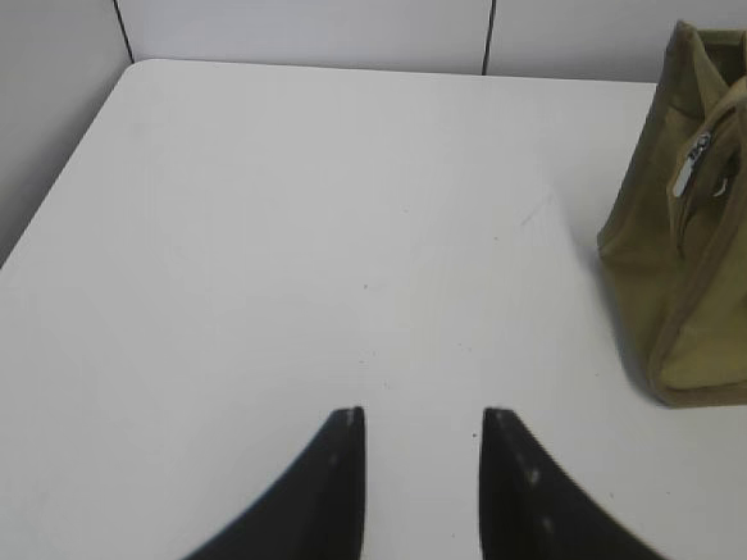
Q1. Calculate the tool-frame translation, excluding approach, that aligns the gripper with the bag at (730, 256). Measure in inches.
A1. Right by 6.8 in / down by 1.3 in.

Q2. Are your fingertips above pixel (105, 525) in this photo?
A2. Yes.

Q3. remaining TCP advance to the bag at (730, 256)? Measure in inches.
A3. Roughly 9.3 in.

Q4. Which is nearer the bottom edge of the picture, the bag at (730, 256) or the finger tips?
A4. The finger tips.

